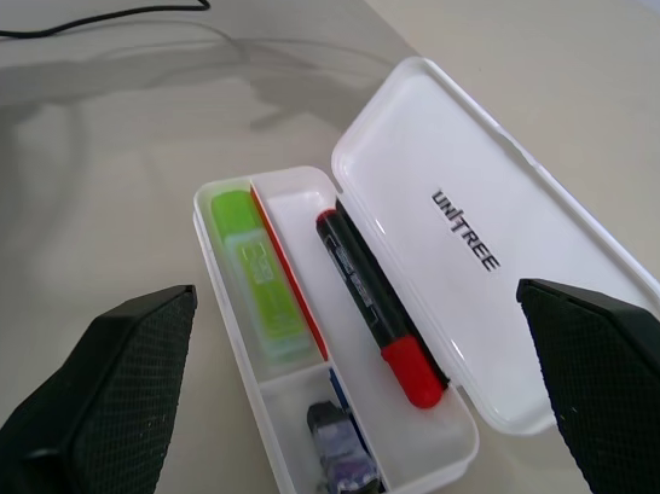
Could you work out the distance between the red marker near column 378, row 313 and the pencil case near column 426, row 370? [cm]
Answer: Around 3.6 cm, point to point.
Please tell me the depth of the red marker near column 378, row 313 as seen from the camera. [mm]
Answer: About 235 mm.
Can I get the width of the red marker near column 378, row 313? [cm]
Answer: Around 1.5 cm, I'd say.
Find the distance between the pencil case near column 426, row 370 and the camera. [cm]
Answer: It's roughly 21.6 cm from the lens.
